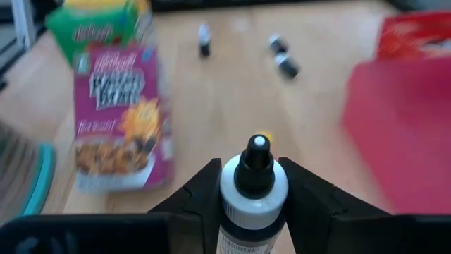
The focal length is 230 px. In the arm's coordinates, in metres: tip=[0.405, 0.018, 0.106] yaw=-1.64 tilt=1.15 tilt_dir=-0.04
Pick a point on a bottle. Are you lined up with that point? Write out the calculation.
Bottle: at (252, 182)
Spot straight below the gripper: (248, 244)
Offset right in the image ≈ 0.000 m
Offset up in the image ≈ -0.021 m (measured parallel to the ground, though from here the point appears above the landing spot)
Image right, in the arm's axes = (cos(yaw), sin(yaw)) = (cos(-1.64), sin(-1.64)) = (-0.069, -0.998)
Image up, in the arm's axes = (-sin(yaw), cos(yaw)) = (0.998, -0.069)
Move = offset right × image right + offset up × image up = 0.000 × (-0.069, -0.998) + (-0.021) × (0.998, -0.069) = (-0.021, 0.001) m
New position = tip + move = (0.405, 0.018) + (-0.021, 0.001) = (0.384, 0.019) m
Distance to move = √((-0.021)² + 0.001²) = 0.021 m
Lined up (within 0.02 m)? 0.021 ≥ 0.02, so no
